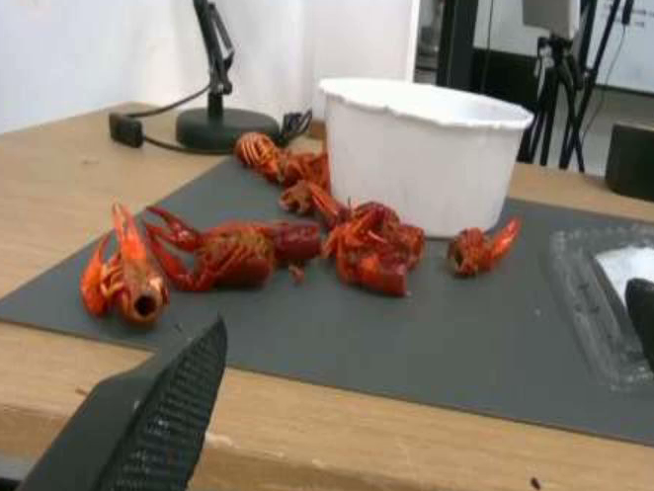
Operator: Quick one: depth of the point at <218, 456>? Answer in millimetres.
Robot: It's roughly 228 mm from the lens.
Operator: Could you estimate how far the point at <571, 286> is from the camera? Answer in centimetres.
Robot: Maybe 35.5 cm.
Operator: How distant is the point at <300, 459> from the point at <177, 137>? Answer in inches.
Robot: Estimated: 20.9 in.
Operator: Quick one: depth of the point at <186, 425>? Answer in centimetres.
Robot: Close to 10.1 cm.
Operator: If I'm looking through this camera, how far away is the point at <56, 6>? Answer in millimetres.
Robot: It's about 875 mm away.
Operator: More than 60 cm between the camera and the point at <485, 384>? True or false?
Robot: False
